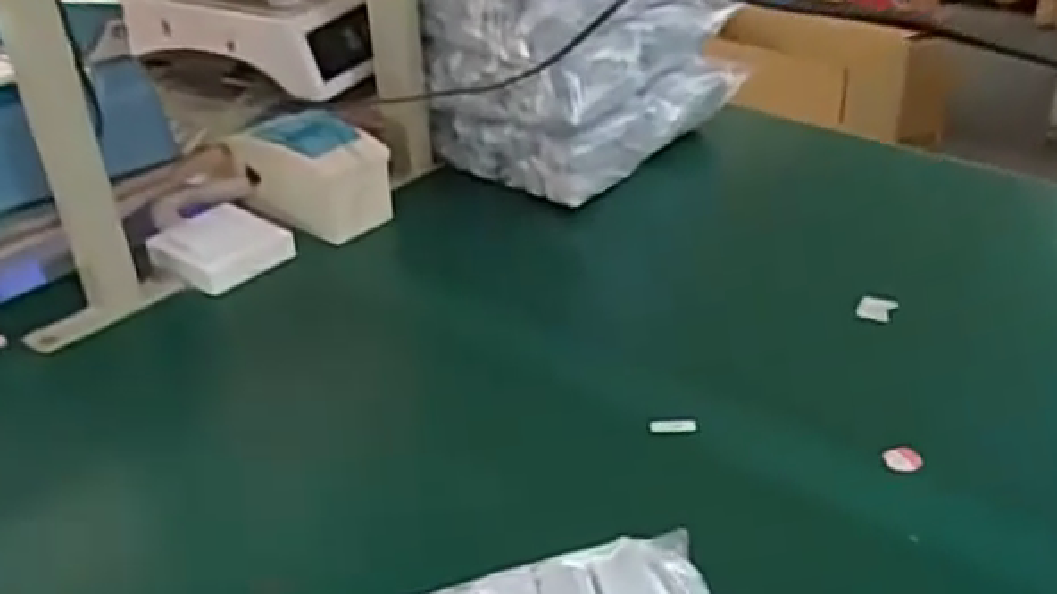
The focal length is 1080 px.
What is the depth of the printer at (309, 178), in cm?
94.8
